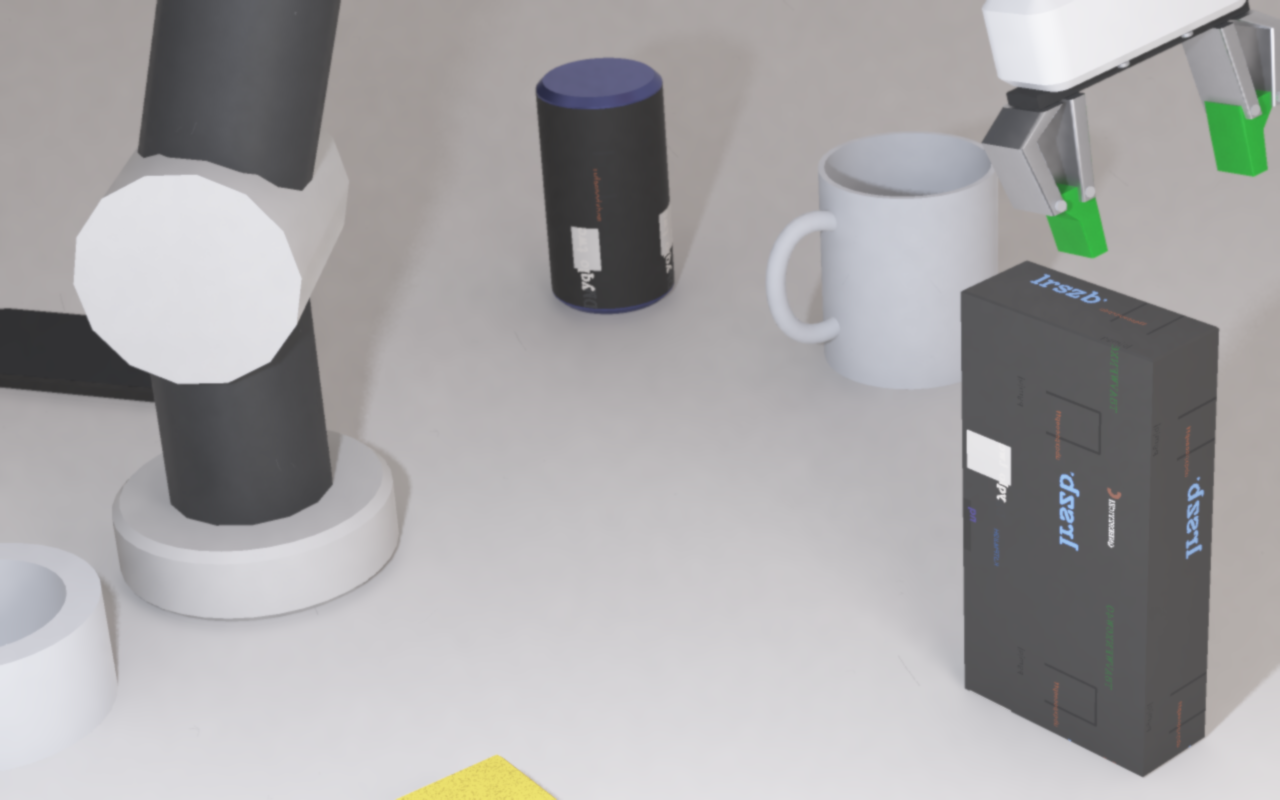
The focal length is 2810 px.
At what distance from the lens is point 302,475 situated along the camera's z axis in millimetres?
1229

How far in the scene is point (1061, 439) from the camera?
1044 mm

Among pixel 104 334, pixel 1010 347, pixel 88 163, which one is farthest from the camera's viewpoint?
pixel 88 163

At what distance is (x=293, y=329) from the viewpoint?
1.202 metres

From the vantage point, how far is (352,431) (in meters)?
1.378

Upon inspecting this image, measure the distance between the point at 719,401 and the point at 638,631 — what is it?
216mm

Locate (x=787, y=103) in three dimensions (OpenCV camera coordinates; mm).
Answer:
(91, -184, 1742)

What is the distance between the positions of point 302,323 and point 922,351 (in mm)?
327

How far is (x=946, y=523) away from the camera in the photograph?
1261 mm

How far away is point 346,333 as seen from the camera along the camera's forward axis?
1.480 m

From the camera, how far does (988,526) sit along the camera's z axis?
109.2 centimetres

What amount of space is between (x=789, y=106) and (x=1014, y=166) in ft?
2.092

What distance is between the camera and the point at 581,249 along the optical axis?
1.463 meters

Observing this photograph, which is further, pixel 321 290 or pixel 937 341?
pixel 321 290

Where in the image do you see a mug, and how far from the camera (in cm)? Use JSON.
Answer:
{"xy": [894, 255], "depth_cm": 135.0}

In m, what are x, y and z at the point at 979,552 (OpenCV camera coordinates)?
(0.133, 0.060, 1.102)

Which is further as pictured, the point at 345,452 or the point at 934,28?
the point at 934,28

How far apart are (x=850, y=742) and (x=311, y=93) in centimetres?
34.3
